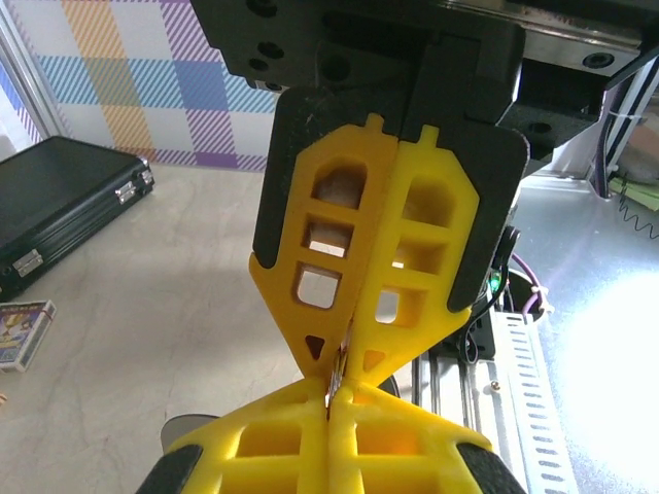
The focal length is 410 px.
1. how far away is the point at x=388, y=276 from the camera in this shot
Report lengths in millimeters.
89mm
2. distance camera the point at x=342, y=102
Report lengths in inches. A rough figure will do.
3in
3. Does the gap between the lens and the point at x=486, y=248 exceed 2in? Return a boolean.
True
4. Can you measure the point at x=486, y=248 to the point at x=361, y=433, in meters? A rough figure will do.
0.05m
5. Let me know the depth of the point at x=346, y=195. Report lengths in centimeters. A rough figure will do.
9cm
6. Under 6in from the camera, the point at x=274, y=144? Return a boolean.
True
